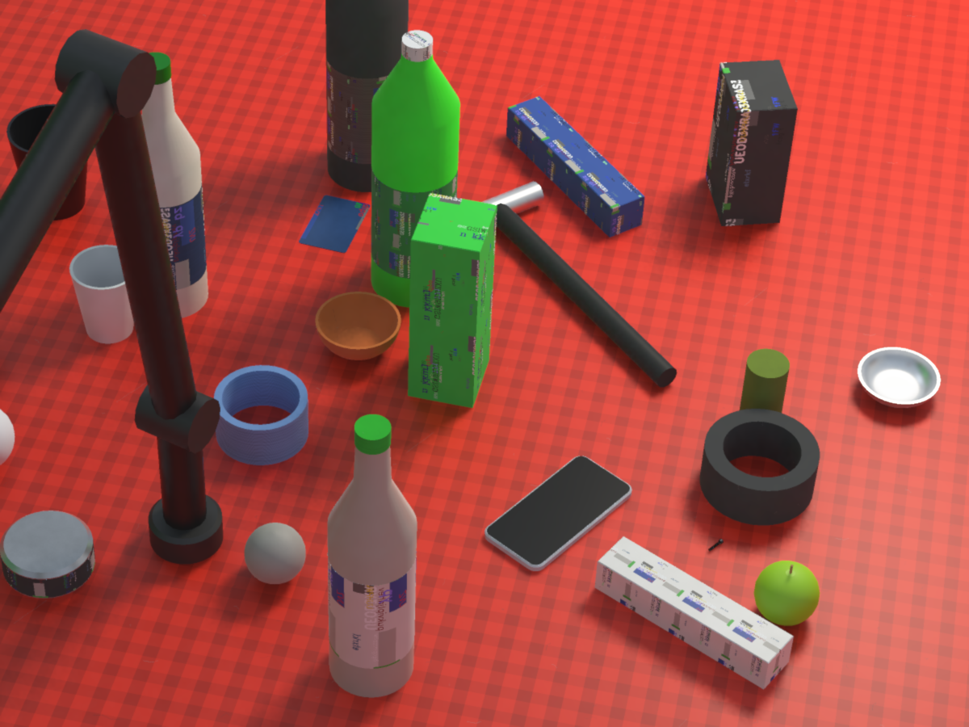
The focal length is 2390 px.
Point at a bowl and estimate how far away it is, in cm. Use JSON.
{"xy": [898, 377], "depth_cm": 244.3}
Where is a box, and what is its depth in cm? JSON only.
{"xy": [575, 166], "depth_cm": 261.6}
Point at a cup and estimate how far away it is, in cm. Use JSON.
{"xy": [102, 293], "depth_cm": 238.4}
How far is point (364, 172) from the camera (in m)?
2.617
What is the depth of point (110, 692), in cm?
211.5
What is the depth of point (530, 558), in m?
2.238
